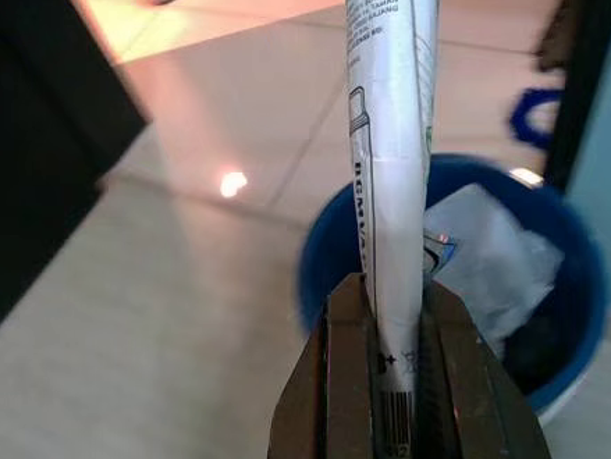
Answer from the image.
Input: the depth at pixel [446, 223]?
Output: I'd estimate 59.8 cm.
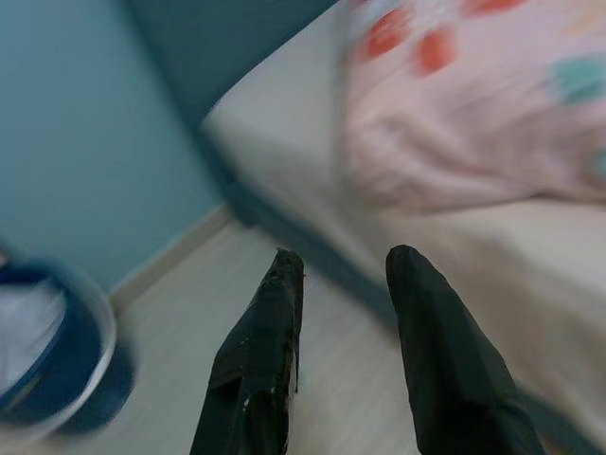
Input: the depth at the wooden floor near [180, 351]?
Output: I'd estimate 88.8 cm.
